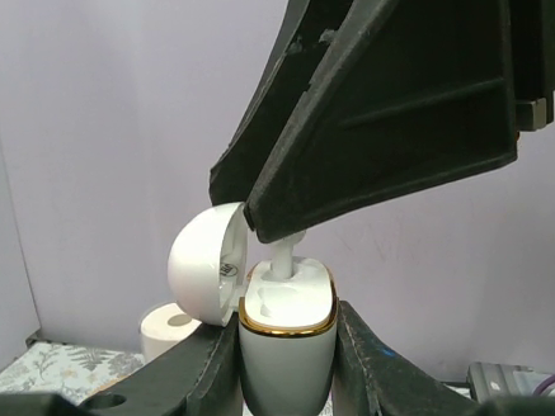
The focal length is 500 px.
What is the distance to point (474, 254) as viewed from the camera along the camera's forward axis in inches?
27.47

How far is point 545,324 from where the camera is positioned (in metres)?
0.71

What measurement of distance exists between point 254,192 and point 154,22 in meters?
0.63

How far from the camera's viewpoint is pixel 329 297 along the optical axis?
11.4cm

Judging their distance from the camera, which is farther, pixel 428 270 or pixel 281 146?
pixel 428 270

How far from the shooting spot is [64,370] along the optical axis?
2.516 feet

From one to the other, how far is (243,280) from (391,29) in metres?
0.08

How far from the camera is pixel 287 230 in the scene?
13.0 centimetres

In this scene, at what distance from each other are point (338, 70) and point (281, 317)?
0.07 meters

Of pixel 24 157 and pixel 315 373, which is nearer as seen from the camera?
pixel 315 373

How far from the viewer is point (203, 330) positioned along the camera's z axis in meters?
0.11

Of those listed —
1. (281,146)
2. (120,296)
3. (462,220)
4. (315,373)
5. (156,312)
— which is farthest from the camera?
(120,296)

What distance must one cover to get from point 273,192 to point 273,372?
0.148 feet

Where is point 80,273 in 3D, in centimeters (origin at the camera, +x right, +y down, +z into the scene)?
(-33.3, 11.1, 84.6)

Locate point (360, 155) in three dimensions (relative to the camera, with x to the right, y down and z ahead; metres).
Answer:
(0.023, -0.014, 0.137)

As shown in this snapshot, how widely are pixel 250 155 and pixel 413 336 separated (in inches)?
26.57

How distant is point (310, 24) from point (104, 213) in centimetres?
70.4

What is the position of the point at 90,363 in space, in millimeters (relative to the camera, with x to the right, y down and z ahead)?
(-298, 248, 785)

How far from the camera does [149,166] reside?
2.490ft

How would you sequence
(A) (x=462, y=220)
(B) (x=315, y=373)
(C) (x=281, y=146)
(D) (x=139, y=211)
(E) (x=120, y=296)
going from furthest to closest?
(E) (x=120, y=296)
(D) (x=139, y=211)
(A) (x=462, y=220)
(C) (x=281, y=146)
(B) (x=315, y=373)

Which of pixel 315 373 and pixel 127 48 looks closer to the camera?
pixel 315 373

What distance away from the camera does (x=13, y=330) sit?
32.93 inches

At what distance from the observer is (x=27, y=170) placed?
0.81 m
